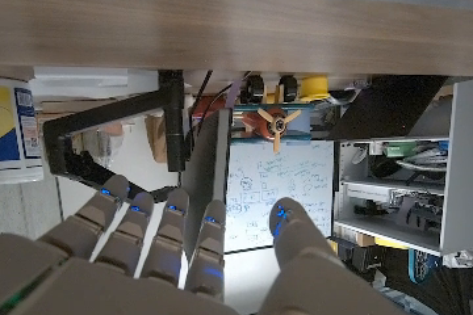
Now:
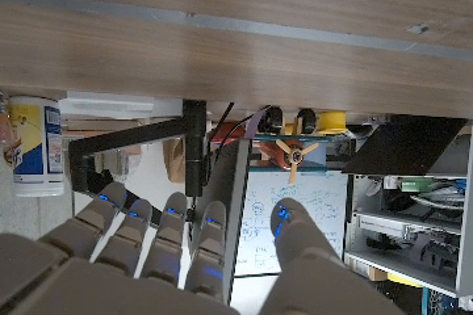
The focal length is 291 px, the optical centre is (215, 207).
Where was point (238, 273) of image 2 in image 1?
[229, 249]
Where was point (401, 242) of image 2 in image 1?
[387, 206]
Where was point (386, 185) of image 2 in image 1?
[372, 151]
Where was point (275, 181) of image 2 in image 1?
[260, 154]
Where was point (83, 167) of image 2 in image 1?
[60, 148]
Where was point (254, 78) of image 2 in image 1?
[228, 40]
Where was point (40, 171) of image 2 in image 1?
[16, 156]
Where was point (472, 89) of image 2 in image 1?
[449, 42]
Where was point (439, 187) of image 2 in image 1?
[422, 149]
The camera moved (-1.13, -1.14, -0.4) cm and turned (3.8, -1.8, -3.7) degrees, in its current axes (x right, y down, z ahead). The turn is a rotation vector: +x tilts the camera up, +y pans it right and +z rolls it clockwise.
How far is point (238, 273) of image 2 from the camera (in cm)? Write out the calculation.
Match in image 1: (229, 249)
Lens distortion: small, but non-square pixels can throw off triangulation
Depth ≈ 223.6 cm
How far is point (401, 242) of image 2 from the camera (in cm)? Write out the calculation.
Match in image 1: (387, 206)
Lens distortion: small
Corrected for the turn = (387, 206) rotated by (-3.8, 1.8, 3.7) degrees = (399, 237)
Parallax in y = 237 − 242 = -5 px, too small to triangulate
Depth ≈ 213.3 cm
